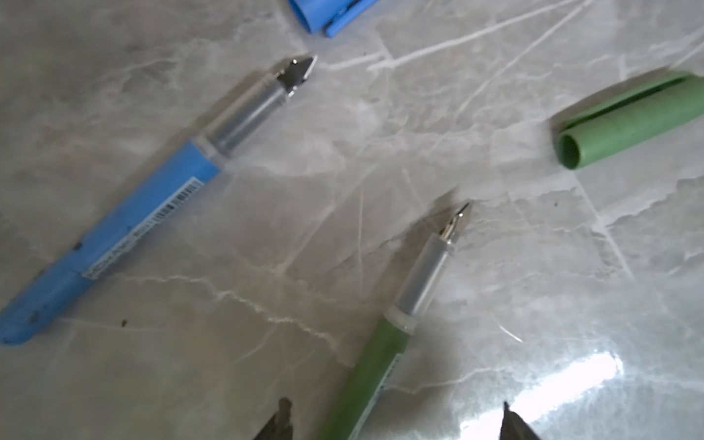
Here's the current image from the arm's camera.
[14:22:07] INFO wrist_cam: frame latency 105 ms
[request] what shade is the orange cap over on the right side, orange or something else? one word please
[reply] green
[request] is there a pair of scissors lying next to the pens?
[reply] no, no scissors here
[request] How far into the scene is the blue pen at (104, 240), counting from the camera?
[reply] The depth of the blue pen at (104, 240) is 10.8 cm.
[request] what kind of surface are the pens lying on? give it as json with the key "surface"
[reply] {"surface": "grey marble-look surface with pale veins"}
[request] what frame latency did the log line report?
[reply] the log line reported a frame latency of 105 ms.
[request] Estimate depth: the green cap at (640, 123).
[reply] The depth of the green cap at (640, 123) is 10.2 cm.
